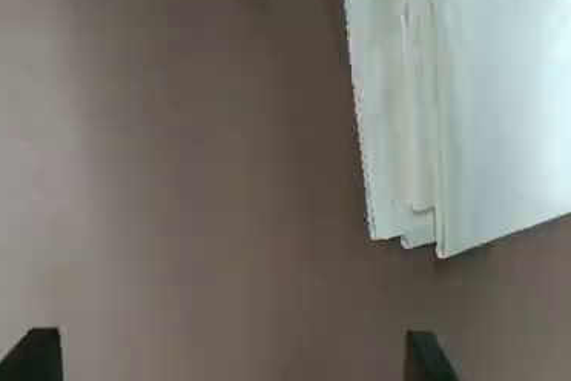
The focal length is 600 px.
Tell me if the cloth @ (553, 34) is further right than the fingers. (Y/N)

Y

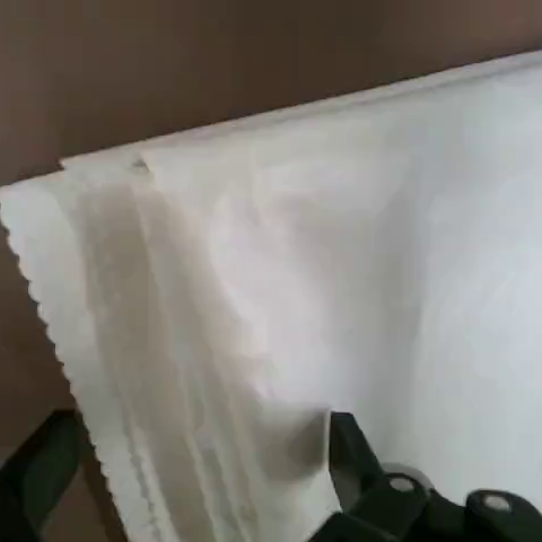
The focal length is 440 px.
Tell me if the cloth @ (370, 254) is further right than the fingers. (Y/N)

Y

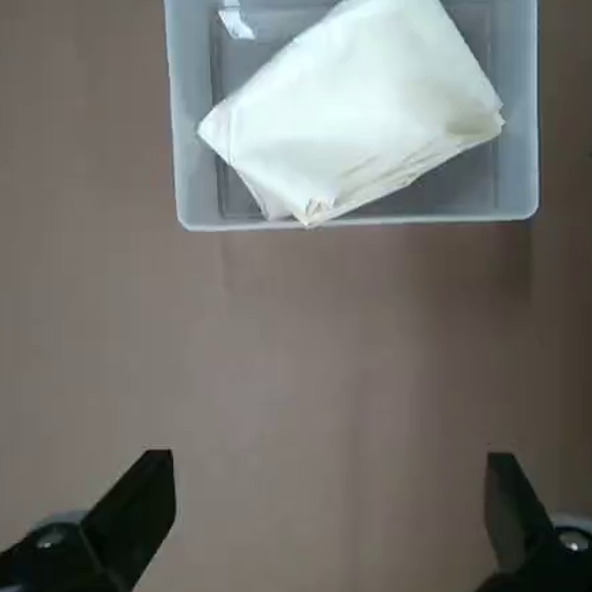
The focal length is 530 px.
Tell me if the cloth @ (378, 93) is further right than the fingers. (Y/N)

Y

